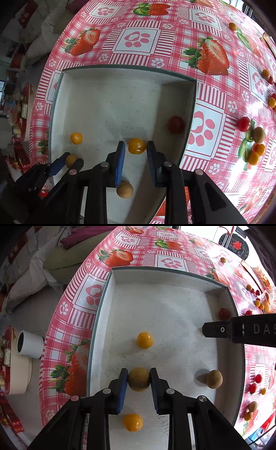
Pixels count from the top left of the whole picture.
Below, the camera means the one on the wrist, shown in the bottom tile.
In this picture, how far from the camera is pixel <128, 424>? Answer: about 9.7 centimetres
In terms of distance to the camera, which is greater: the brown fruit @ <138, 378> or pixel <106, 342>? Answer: pixel <106, 342>
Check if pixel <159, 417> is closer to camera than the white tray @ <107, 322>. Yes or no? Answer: yes
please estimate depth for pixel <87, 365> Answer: about 10.3 centimetres
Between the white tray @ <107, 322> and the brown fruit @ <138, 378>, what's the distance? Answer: about 9.2 centimetres
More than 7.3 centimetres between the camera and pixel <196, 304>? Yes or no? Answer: yes
